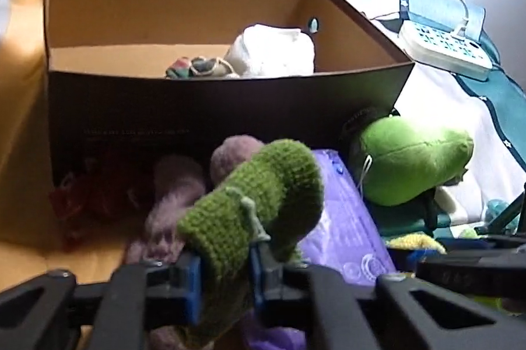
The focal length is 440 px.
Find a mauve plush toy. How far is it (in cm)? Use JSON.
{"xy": [237, 149], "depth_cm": 27.6}
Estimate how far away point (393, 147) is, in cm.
35.9
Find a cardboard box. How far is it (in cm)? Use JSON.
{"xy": [120, 18], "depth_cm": 46.1}
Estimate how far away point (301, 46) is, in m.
0.475
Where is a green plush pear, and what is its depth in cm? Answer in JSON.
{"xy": [414, 157], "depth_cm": 35.6}
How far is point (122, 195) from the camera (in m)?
0.307
